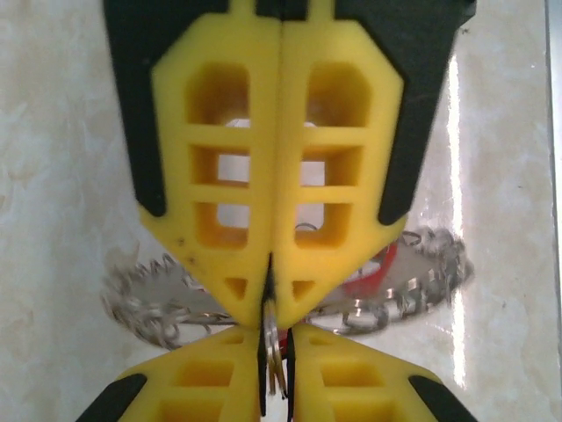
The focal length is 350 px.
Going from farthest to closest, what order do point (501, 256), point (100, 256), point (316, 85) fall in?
point (100, 256) → point (501, 256) → point (316, 85)

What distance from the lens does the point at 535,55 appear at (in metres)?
0.212

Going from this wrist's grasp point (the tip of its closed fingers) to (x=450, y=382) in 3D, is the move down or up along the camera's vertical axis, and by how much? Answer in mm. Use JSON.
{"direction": "down", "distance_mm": 69}

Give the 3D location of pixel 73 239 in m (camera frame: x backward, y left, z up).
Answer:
(-0.243, 0.143, -0.018)

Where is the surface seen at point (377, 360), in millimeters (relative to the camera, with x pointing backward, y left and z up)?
(-71, -21, -30)

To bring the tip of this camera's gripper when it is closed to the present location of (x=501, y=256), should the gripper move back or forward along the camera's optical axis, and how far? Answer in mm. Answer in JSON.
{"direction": "forward", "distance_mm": 115}

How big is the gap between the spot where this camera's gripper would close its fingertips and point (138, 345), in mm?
178

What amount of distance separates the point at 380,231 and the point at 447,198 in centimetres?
17.3

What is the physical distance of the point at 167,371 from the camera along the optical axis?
0.066 m

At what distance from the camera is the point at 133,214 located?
238 mm

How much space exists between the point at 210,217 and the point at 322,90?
0.112 feet

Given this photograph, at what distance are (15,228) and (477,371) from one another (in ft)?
1.070

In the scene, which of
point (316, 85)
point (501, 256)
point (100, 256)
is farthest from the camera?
point (100, 256)

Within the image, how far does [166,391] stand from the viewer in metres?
0.060

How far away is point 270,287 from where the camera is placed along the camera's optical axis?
0.072 metres

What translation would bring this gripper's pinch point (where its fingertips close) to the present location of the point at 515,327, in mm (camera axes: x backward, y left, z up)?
(-113, -144, -34)

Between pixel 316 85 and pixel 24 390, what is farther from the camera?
pixel 24 390

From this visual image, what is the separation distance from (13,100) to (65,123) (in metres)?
0.046

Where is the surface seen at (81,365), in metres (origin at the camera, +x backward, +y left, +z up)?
(-0.238, 0.135, -0.105)

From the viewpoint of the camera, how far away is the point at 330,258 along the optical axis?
68 mm

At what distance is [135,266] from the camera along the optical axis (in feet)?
0.776

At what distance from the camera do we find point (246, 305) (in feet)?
0.242

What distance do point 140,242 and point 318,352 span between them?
19.3 centimetres

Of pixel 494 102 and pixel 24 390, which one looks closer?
pixel 494 102

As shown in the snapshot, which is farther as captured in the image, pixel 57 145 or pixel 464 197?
pixel 57 145

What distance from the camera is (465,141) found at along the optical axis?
0.704 feet

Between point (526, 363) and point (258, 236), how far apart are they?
22.5cm
